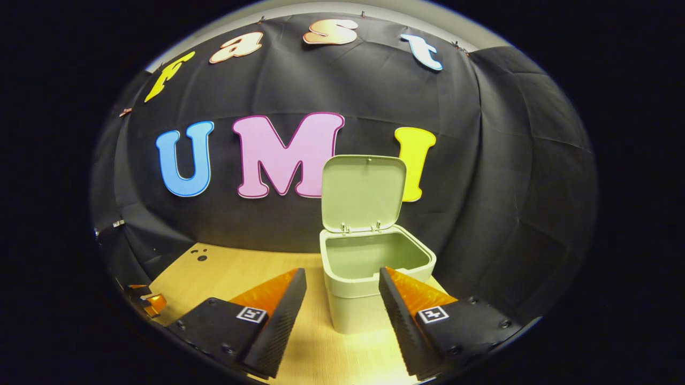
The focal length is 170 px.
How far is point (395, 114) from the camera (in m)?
0.473
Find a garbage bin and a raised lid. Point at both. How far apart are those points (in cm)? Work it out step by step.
Garbage bin: at (368, 289), depth ~ 21.4 cm
Raised lid: at (363, 193), depth ~ 37.1 cm
Offset in the image plane ~ 16.1 cm
Depth offset = 37.1 - 21.4 = 15.7 cm
Straight-line distance = sqrt(offset in the image plane**2 + depth offset**2) = sqrt(16.1**2 + 15.7**2) = 22.5 cm
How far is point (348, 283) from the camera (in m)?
0.212
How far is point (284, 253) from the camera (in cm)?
71.5
